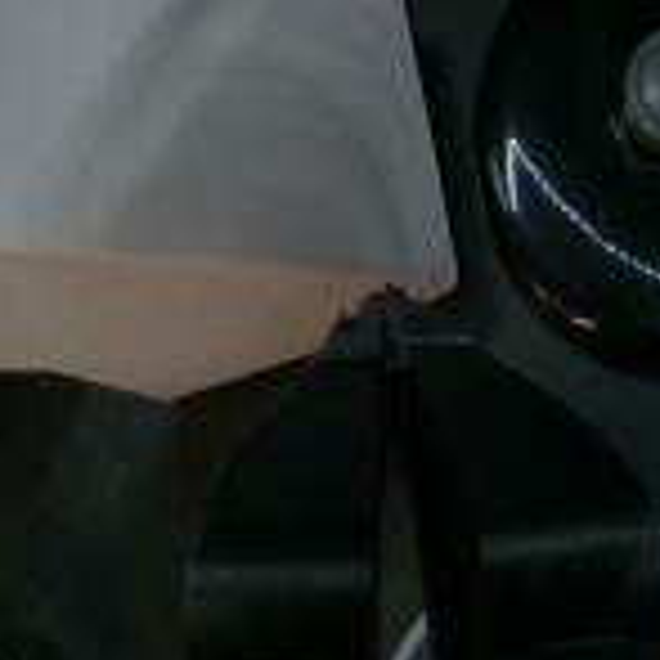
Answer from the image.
Q1. Which has the larger distance to the camera, the point at (x=285, y=653) or the point at (x=132, y=87)?
A1. The point at (x=132, y=87).

Q2. Say how far the point at (x=401, y=630) is from the point at (x=262, y=576). In centimeters, please.
A2. Estimated: 15 cm.

Q3. What's the z-distance of the point at (x=401, y=630) from the camera? In centimeters, please.
A3. The camera is 22 cm from the point at (x=401, y=630).

Q4. Give me the depth of the point at (x=626, y=482). In centimeters, please.
A4. Its depth is about 8 cm.

Q5. Is the point at (x=383, y=150) nearer the camera than the point at (x=262, y=576), or is it the reverse?
A5. The closer one is the point at (x=262, y=576).

Q6. For this image, determine the depth of the point at (x=244, y=11). In centimeters, please.
A6. Looks like 17 cm.

Q7. Estimate the true distance between the point at (x=285, y=653) and the point at (x=132, y=87). In centimeters, please.
A7. They're about 10 cm apart.

Q8. How far is it from the point at (x=244, y=11) over to the point at (x=626, y=482)? In centimeters, please.
A8. Estimated: 13 cm.

